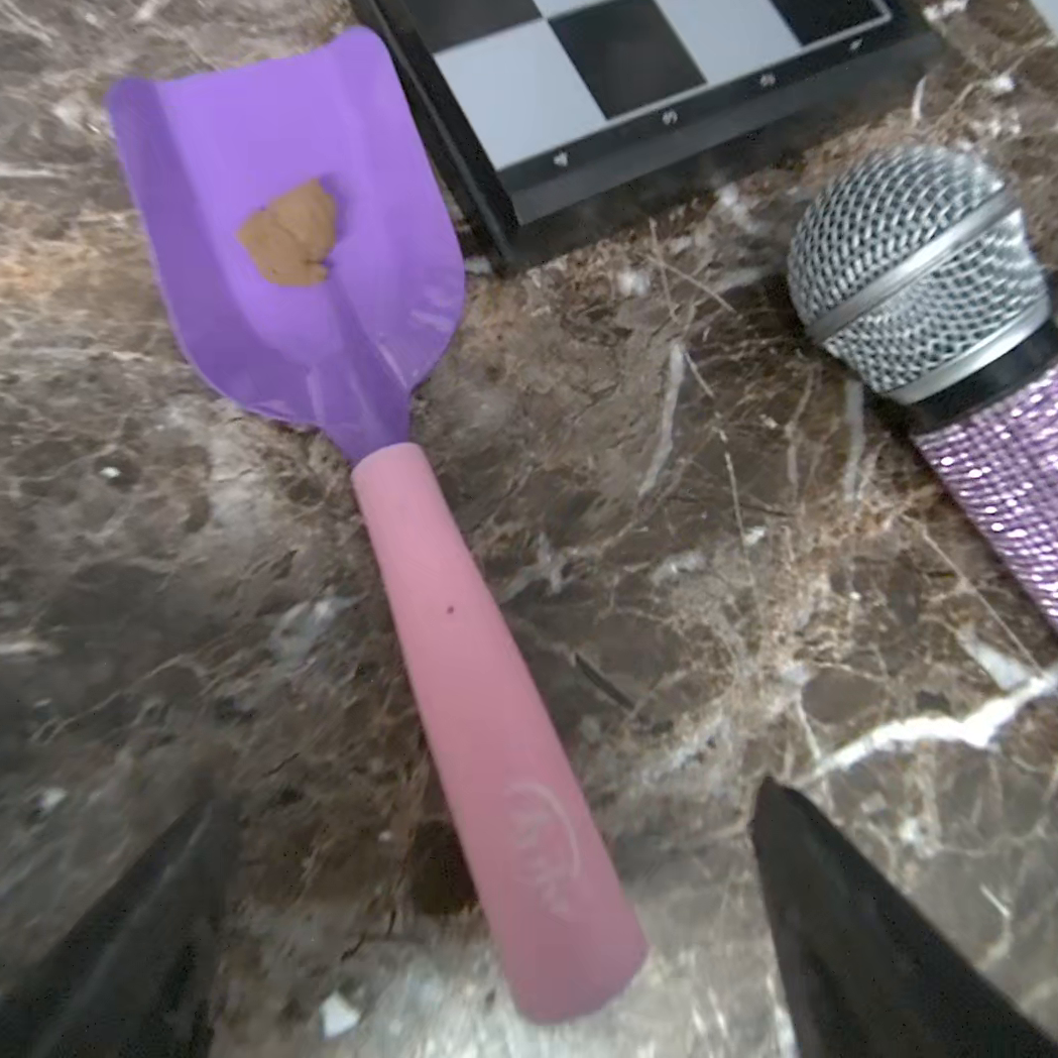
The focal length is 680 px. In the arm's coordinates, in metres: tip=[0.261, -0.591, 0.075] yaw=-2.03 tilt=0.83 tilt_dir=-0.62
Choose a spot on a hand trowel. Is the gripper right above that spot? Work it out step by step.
Hand trowel: pixel (478, 686)
Going straight down, the gripper lands at: (458, 791)
Offset right in the picture ≈ 0.003 m
Offset up in the picture ≈ 0.016 m
Picture right, in the arm's axes = (cos(yaw), sin(yaw)) = (cos(-2.03), sin(-2.03)) = (-0.443, -0.896)
Picture up, in the arm's axes = (-sin(yaw), cos(yaw)) = (0.896, -0.443)
Move = offset right · picture right + offset up · picture up = 0.003 · (-0.443, -0.896) + 0.016 · (0.896, -0.443) = (0.013, -0.010) m
New position = tip + move = (0.261, -0.591) + (0.013, -0.010) = (0.274, -0.601) m
Length of the move = √(0.013² + (-0.010)²) = 0.016 m
Lined up (within 0.02 m)? 0.016 < 0.02, so yes
